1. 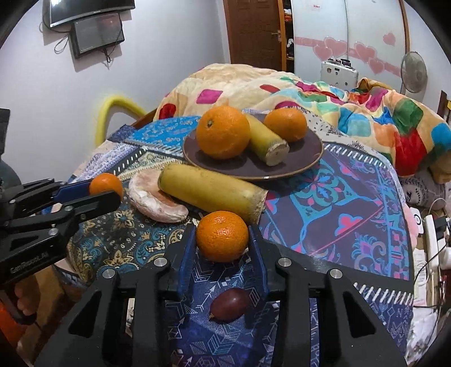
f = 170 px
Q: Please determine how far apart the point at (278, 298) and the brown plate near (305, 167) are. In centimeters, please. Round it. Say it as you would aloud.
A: fourteen centimetres
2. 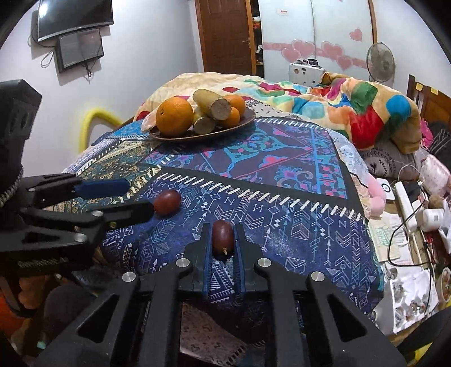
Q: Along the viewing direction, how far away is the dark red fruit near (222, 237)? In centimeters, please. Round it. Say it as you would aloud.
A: eleven centimetres
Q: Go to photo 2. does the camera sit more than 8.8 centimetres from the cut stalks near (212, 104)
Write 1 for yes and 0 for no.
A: 1
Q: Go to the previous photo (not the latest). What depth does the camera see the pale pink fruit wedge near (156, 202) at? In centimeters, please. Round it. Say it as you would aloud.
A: sixteen centimetres
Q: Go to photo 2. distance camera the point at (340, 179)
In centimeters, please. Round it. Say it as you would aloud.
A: seventeen centimetres
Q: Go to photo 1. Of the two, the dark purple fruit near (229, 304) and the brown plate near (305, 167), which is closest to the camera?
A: the dark purple fruit
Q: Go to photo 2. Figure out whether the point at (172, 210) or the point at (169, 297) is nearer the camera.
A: the point at (169, 297)
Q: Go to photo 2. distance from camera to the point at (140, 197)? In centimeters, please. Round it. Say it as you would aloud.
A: eighteen centimetres
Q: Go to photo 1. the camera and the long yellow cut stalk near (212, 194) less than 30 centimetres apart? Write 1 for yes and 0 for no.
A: 1
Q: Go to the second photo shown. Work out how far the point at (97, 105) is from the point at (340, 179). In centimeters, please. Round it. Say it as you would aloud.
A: one hundred fifty-five centimetres
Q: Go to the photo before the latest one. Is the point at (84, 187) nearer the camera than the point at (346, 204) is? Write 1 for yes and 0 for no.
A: 1
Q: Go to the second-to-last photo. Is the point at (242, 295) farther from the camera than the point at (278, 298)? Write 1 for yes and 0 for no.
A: 1
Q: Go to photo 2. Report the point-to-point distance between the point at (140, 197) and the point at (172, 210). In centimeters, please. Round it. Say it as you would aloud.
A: five centimetres
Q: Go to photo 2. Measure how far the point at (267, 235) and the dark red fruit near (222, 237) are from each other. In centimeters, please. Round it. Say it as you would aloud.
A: four centimetres
